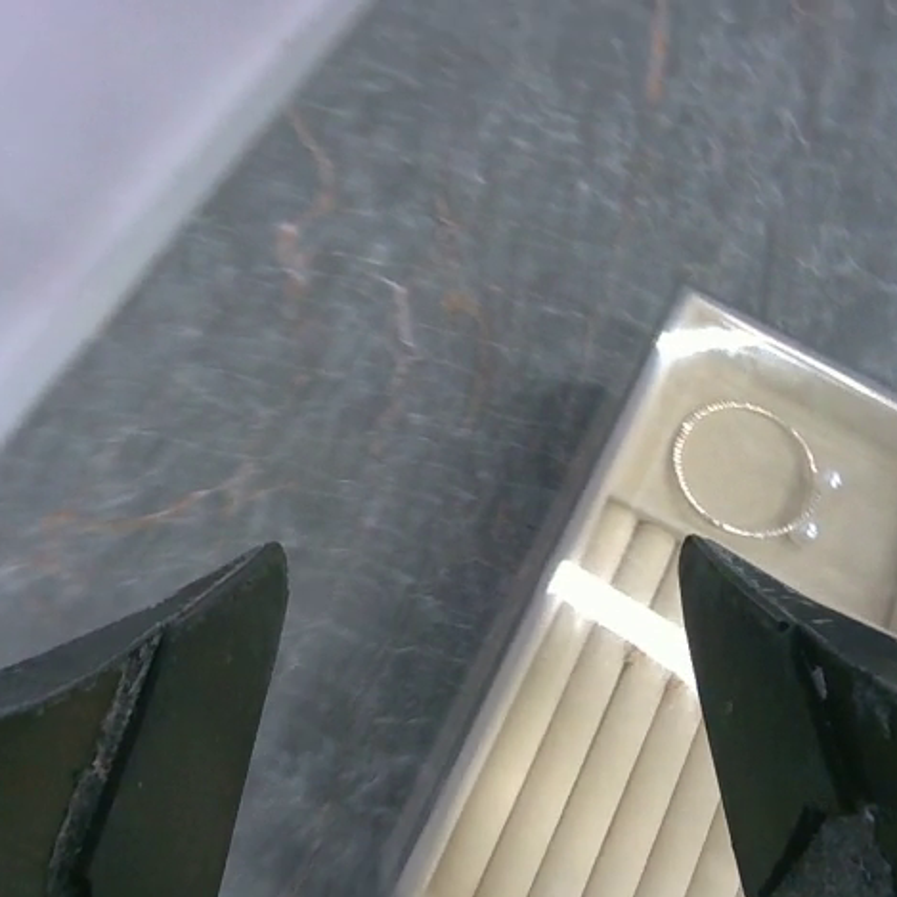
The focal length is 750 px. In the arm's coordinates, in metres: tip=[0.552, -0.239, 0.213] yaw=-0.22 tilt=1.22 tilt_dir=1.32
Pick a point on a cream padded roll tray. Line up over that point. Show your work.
Cream padded roll tray: at (574, 802)
Where the gripper would land: (449, 649)
Gap right in the image ≈ 0.038 m
Gap up in the image ≈ -0.055 m
Image right, in the arm's axes = (cos(yaw), sin(yaw)) = (cos(-0.22), sin(-0.22)) = (0.976, -0.218)
Image up, in the arm's axes = (-sin(yaw), cos(yaw)) = (0.218, 0.976)
Move = gap right × image right + gap up × image up = 0.038 × (0.976, -0.218) + (-0.055) × (0.218, 0.976) = (0.025, -0.062) m
New position = tip + move = (0.552, -0.239) + (0.025, -0.062) = (0.577, -0.301) m
Distance to move = √(0.025² + (-0.062)²) = 0.067 m
Lined up before moving (within 0.02 m)? 0.067 ≥ 0.02, so no
